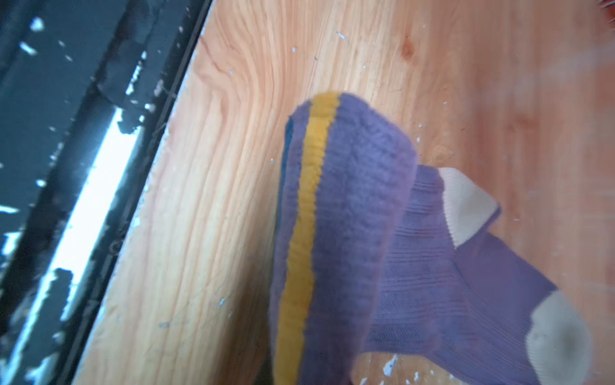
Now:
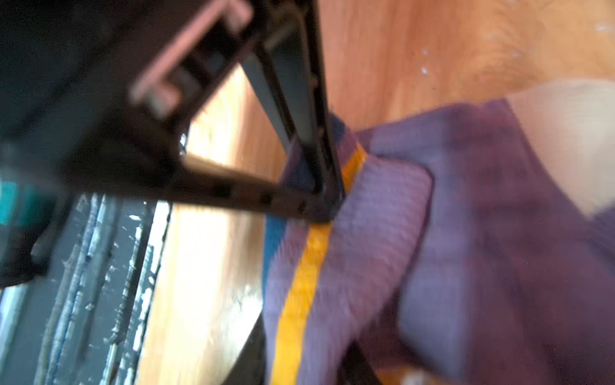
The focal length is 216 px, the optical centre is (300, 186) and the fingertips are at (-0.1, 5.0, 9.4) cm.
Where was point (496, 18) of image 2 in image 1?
[448, 124]
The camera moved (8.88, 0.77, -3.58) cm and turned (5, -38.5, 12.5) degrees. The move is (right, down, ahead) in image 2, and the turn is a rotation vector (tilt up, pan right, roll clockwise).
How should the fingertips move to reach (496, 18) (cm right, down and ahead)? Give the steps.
Same point in image 1: (448, 124)
Lens distortion: small
Without the rotation = (448, 124) rotated by (-5, 38.5, -12.5) degrees = (883, -40)
Shift in x = 883 - 496 = 387 px
Pixels from centre = 883 - 300 = 583 px
Depth = (focal length * move right - pixels from centre * move ahead) / shift = (216 * 8.88 - 583 * (-3.58)) / 387 = (1918.08 - (-2087.14)) / 387 = 4005.22 / 387 = 10.3 cm
Right of the camera ≈ 9.4 cm
Down from the camera ≈ -7.5 cm
From the fingertips = (right, down, depth) - fingertips = (9.4, -7.5, 10.3) - (-0.1, 5.0, 9.4) = (9.5, -12.5, 0.9) cm
If I closed now, would that point be between the fingertips? no
